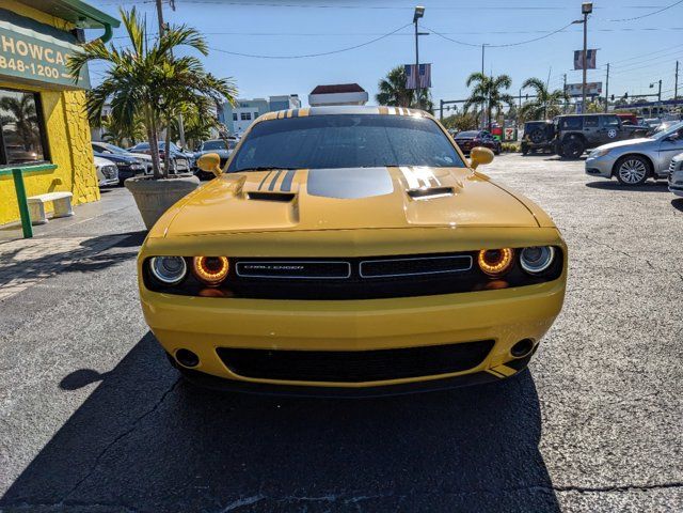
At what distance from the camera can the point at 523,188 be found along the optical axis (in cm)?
1141

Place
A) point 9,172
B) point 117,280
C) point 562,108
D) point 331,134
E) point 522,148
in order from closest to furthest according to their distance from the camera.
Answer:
point 331,134 < point 117,280 < point 9,172 < point 522,148 < point 562,108

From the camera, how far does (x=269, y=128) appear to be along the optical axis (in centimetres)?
382

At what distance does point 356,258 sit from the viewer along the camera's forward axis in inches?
77.5

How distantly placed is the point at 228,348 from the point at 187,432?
61 centimetres

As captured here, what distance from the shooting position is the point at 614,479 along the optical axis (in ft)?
6.58

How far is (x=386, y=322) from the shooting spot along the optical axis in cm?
193

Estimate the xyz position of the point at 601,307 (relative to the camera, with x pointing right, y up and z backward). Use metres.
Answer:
(1.98, -0.39, -3.87)

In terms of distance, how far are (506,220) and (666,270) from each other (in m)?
3.47

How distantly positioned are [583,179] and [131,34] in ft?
36.3

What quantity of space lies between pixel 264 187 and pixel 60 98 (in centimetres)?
1003

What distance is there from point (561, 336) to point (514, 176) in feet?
38.6

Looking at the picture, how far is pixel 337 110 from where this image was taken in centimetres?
393

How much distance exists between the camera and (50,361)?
3.23 metres

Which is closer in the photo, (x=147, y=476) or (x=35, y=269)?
(x=147, y=476)

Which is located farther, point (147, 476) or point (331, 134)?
point (331, 134)

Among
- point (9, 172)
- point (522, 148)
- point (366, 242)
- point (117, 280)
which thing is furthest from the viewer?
point (522, 148)

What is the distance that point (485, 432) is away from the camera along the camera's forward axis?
233 cm

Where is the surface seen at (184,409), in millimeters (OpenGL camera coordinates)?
(-804, -782, -2588)

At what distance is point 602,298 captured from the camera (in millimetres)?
4051

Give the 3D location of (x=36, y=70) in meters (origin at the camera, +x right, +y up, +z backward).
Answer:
(-5.47, 3.34, -9.09)

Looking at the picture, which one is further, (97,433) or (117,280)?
(117,280)

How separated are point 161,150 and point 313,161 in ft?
48.0
